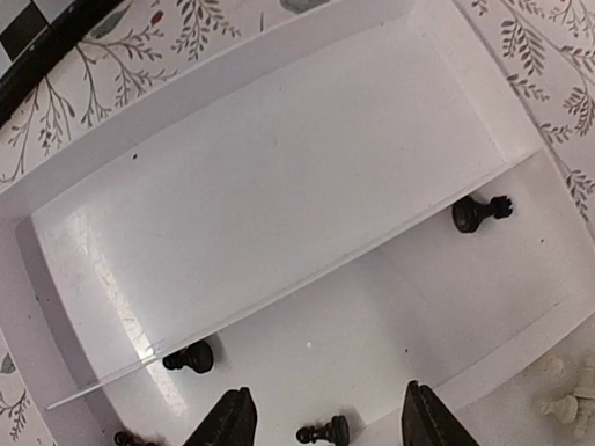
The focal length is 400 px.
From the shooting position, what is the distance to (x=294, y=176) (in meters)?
0.185

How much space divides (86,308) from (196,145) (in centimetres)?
10.3

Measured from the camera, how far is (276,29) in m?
0.157

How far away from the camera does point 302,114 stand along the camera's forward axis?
18.7 cm

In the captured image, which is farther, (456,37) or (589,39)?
(589,39)

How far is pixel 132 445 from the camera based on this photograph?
0.172 metres

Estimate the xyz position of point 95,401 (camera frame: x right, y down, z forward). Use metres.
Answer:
(-0.109, 0.096, 0.179)

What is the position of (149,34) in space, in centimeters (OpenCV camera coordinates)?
(-8.6, -10.6, 19.7)

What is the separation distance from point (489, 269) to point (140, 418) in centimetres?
19.2

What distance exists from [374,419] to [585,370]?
11.8 centimetres

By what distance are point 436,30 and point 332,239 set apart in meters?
0.121

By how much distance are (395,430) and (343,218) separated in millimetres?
103

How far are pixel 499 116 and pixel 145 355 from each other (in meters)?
0.209

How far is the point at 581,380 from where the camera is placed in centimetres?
16.3

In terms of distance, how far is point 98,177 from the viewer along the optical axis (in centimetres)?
19.0

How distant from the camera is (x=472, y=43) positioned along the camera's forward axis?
0.509ft

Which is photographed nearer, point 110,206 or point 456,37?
point 456,37

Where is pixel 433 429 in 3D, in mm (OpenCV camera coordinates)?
(27, 43, 71)

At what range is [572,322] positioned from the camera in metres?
0.148

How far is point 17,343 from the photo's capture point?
15.5cm
